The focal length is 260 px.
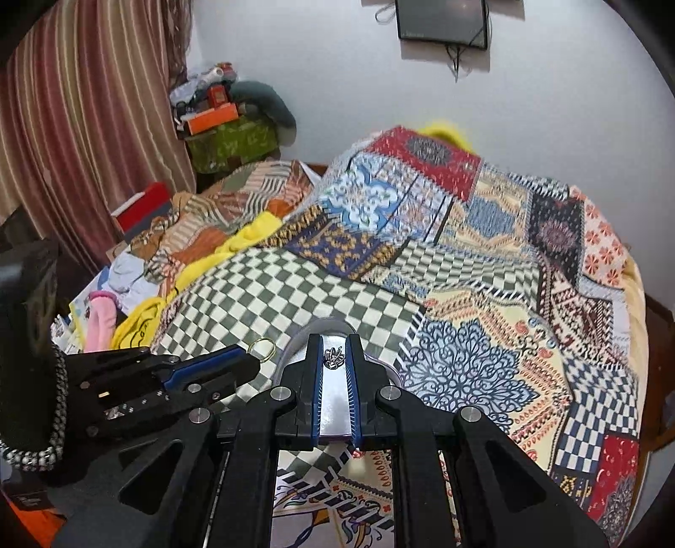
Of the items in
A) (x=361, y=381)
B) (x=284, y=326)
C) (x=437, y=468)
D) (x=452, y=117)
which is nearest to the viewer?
(x=437, y=468)

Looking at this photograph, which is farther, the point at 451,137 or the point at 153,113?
the point at 153,113

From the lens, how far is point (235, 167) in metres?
1.07

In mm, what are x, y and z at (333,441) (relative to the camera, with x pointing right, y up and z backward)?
(4, -127, -174)

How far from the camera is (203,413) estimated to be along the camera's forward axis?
63mm

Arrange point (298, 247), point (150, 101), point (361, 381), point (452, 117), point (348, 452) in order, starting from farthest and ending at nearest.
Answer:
point (150, 101)
point (452, 117)
point (298, 247)
point (348, 452)
point (361, 381)

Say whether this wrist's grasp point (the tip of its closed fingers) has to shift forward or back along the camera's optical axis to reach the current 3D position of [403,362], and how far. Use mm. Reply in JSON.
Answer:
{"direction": "forward", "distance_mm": 81}

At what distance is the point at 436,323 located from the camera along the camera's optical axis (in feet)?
0.73

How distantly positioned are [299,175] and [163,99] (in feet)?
4.16

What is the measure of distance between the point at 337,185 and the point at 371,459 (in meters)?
0.40

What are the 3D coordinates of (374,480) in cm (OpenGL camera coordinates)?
(3.1, -13.8, -13.7)

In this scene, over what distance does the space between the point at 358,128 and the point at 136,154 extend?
1390 millimetres

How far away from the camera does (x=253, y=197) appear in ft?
2.86

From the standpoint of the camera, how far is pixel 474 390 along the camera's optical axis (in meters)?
0.18

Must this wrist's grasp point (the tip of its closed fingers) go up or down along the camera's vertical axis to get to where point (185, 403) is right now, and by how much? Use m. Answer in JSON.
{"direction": "down", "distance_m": 0.023}

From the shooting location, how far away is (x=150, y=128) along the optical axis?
116.4cm

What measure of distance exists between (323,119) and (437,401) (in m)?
1.54

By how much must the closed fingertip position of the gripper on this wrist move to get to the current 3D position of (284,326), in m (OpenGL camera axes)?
(-0.043, -0.009, -0.116)

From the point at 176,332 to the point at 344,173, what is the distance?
0.39 metres

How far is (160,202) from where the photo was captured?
956 millimetres

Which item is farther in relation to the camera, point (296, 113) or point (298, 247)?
point (296, 113)

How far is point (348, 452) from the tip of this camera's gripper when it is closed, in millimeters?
105

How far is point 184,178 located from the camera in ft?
4.86

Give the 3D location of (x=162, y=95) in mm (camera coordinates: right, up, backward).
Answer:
(-1079, 1185, -1110)

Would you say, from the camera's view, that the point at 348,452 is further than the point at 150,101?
No

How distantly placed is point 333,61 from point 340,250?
131.1cm

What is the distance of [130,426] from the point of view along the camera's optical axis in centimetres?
7.4
